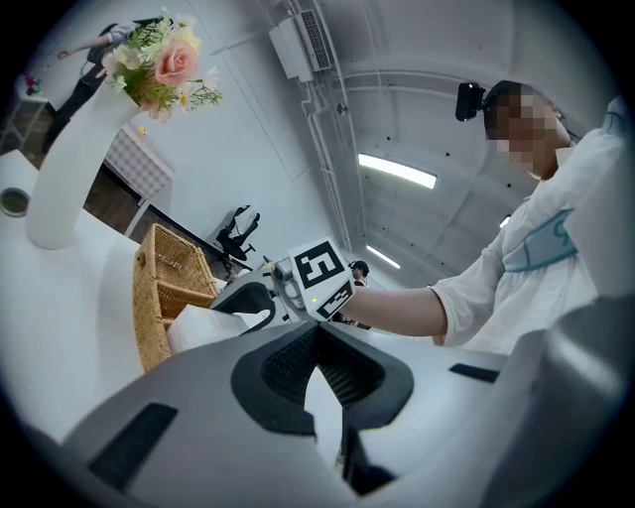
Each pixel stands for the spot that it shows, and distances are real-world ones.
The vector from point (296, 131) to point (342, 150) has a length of 3.1 feet.
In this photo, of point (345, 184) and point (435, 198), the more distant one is point (345, 184).
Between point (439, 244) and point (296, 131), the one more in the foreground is point (296, 131).
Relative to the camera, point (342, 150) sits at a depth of 8.5 feet.
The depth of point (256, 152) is 6.8 feet.
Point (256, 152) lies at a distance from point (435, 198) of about 11.0 feet.
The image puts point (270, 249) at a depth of 11.2 feet.
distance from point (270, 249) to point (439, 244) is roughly 13.8 feet
